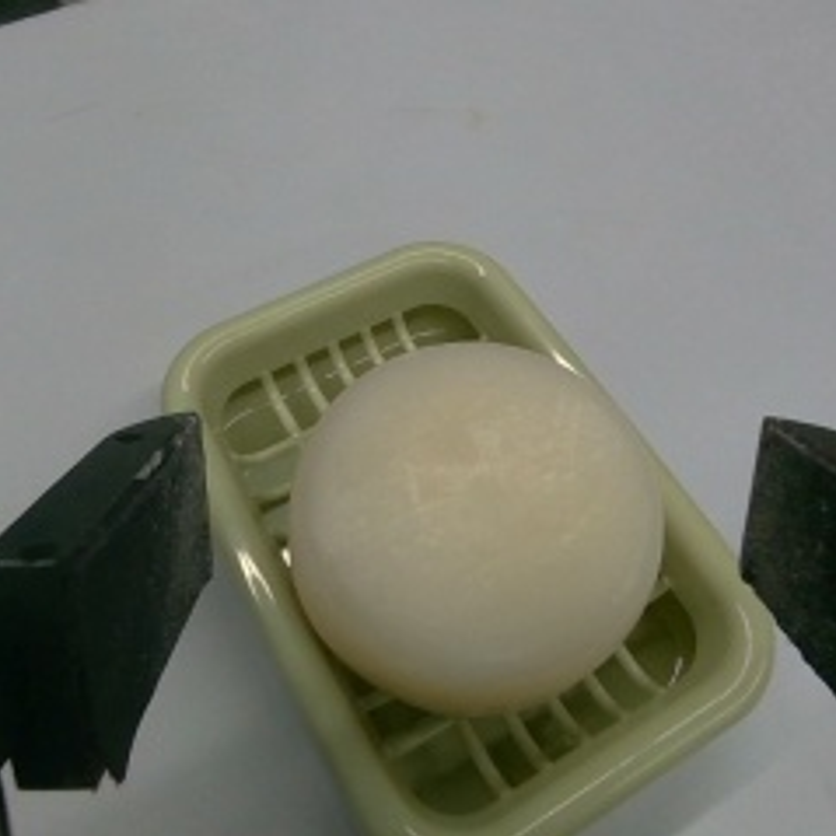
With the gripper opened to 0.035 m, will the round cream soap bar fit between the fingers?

no

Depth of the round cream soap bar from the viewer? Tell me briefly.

About 0.126 m from the camera.

